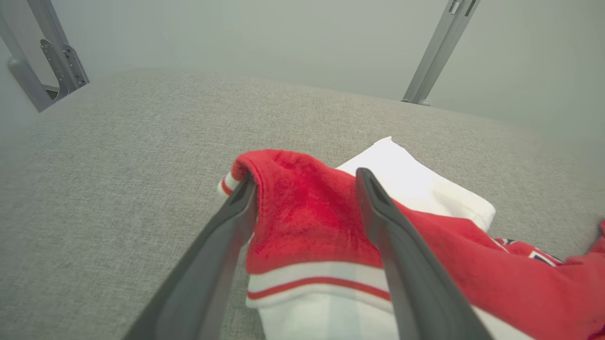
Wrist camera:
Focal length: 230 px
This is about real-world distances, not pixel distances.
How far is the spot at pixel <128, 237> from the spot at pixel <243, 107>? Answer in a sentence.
A string stretched from the spot at pixel <128, 237> to the spot at pixel <243, 107> would measure 0.169 m.
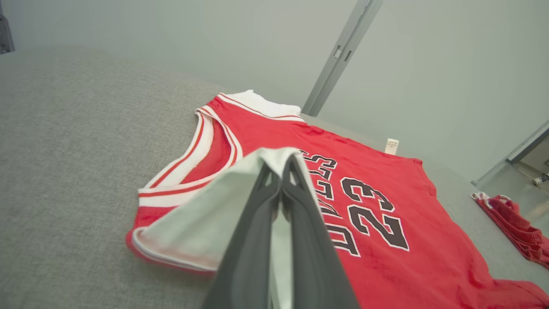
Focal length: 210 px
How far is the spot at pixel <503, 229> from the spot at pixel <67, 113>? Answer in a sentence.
A string stretched from the spot at pixel <503, 229> to the spot at pixel <67, 113> would measure 0.706 m.
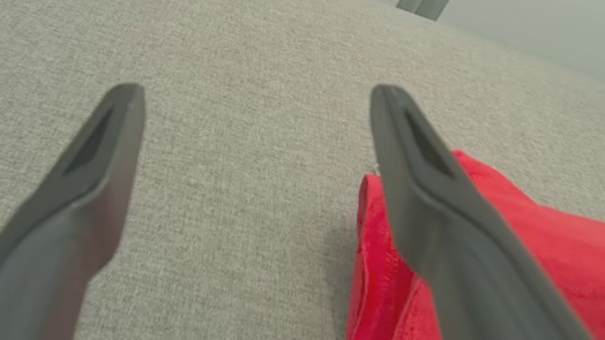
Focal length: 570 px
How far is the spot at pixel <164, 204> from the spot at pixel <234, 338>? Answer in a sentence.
A string stretched from the spot at pixel <164, 204> to the spot at pixel <234, 338> would measure 0.059 m.
